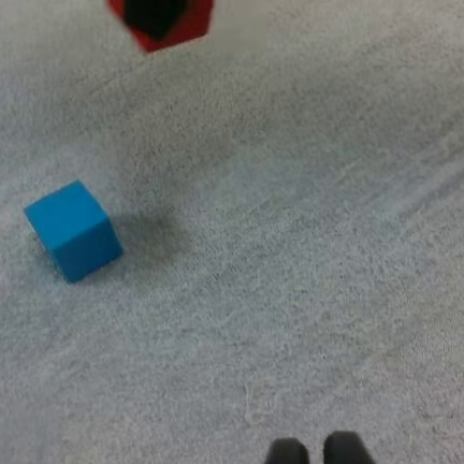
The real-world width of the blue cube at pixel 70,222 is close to 39 mm.
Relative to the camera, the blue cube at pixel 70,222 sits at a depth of 392 mm.
